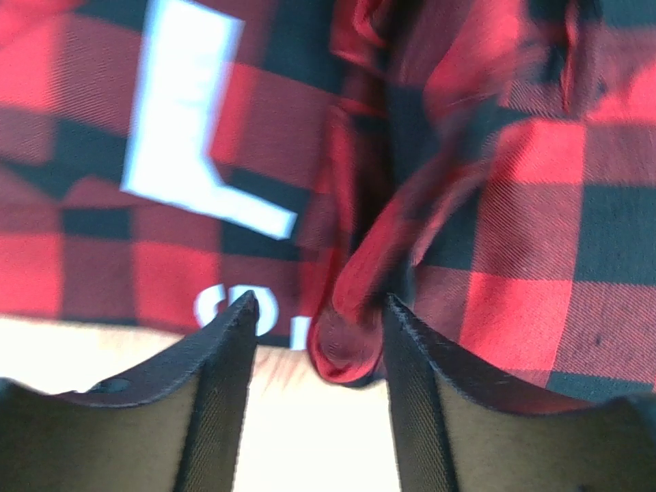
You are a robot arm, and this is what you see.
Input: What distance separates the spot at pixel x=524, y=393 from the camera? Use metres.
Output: Roughly 0.072 metres.
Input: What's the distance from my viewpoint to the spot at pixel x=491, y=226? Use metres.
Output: I'd say 0.181 metres.
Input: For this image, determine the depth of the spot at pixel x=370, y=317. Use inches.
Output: That's 6.7 inches.
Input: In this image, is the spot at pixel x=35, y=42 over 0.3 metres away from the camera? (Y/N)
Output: N
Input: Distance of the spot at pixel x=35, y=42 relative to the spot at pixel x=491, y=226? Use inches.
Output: Close to 8.1 inches.
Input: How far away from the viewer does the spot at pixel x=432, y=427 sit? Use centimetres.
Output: It's roughly 8.0 centimetres from the lens.
